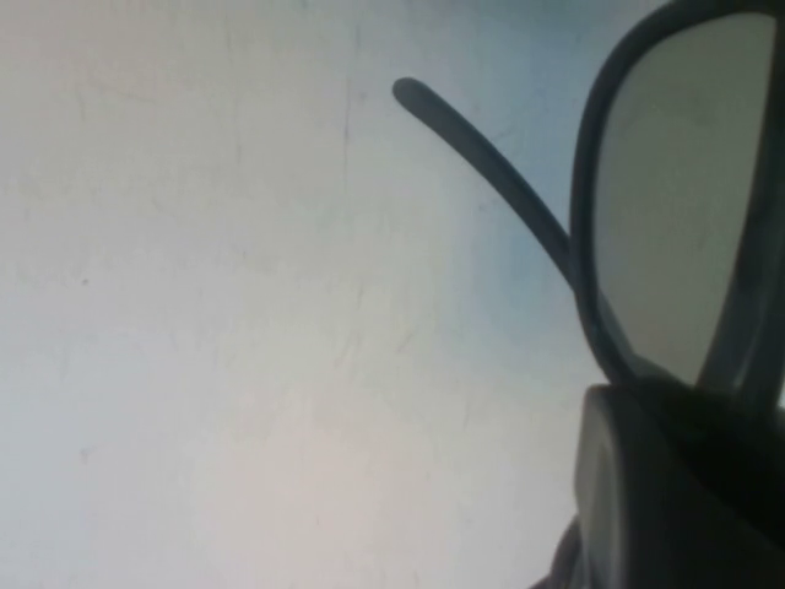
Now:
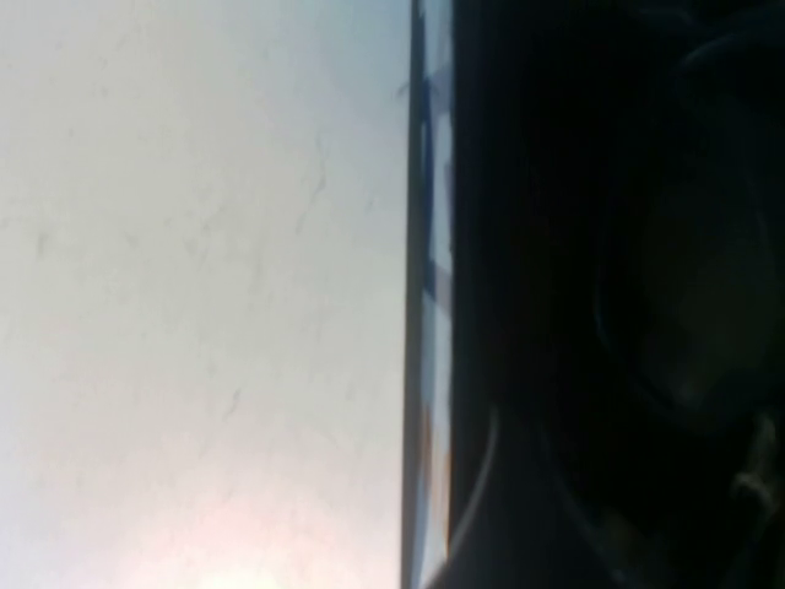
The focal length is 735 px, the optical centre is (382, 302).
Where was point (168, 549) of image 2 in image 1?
out of view
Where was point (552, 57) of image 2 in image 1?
out of view
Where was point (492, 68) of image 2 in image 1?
out of view
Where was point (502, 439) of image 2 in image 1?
on the gripper
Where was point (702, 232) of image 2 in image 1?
out of view
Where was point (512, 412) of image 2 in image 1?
on the gripper
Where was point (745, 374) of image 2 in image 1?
out of view
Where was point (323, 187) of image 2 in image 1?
out of view
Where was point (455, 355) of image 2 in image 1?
out of view
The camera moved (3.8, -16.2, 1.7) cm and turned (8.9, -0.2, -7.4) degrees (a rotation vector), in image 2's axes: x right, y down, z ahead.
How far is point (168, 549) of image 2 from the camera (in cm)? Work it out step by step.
In image 1: out of view, so can't triangulate
Depth by eye ≈ 15.4 cm
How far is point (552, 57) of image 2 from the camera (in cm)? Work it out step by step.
In image 1: out of view, so can't triangulate
Depth by eye ≈ 13.9 cm
